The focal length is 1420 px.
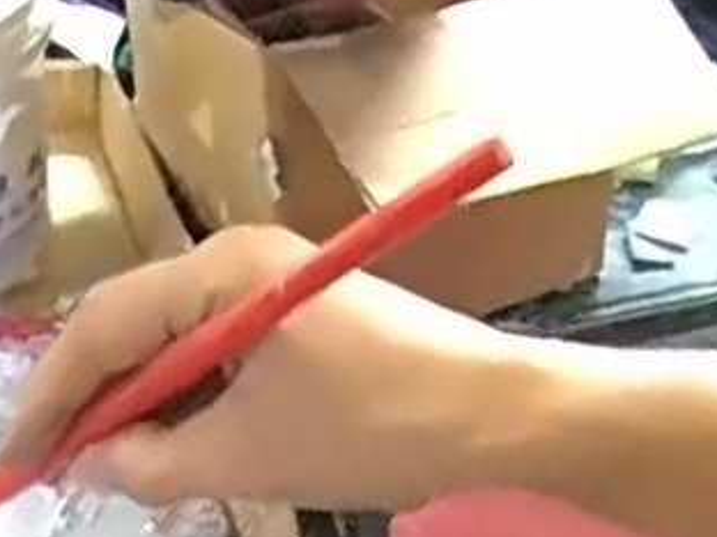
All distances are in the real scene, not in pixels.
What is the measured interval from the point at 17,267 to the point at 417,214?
0.279 metres

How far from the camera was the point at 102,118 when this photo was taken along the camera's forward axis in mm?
647

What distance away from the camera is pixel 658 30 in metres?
0.465

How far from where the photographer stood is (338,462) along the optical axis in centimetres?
34.6

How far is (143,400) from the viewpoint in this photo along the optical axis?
36.5cm

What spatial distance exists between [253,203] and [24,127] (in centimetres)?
10.7

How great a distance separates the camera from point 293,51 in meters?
0.428

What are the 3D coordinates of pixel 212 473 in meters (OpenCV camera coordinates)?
(-0.036, 0.051, 0.352)

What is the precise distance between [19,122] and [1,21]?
43 mm

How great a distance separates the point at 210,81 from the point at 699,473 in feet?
0.774

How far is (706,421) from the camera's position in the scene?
347mm

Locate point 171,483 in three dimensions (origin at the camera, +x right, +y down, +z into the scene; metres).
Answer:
(-0.047, 0.054, 0.355)

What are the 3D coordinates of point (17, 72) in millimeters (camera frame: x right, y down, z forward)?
(-124, -71, 510)

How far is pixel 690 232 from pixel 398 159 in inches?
8.57

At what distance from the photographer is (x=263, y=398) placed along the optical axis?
344mm

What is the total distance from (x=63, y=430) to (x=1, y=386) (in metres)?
0.126

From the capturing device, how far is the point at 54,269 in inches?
22.97

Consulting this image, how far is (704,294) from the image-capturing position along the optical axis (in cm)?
56.1
